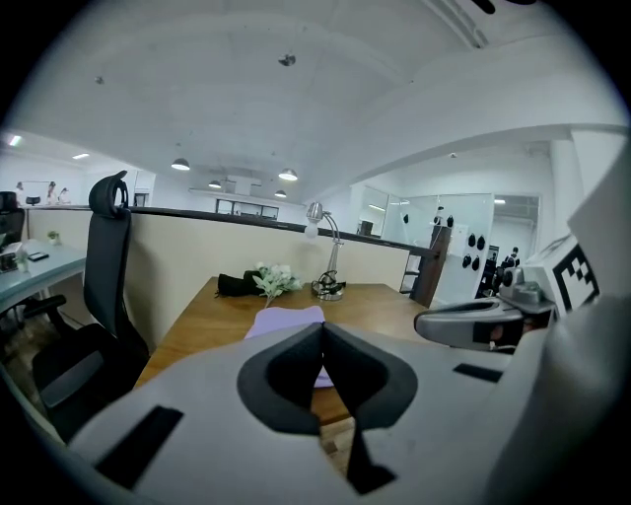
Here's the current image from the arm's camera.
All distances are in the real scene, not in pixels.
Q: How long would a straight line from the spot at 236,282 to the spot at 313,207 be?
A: Straight line: 40.2 cm.
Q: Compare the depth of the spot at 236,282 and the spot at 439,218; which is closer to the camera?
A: The spot at 236,282, it seems.
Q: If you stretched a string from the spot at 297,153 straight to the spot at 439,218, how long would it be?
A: ~394.8 cm
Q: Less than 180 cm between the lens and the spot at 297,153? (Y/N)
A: N
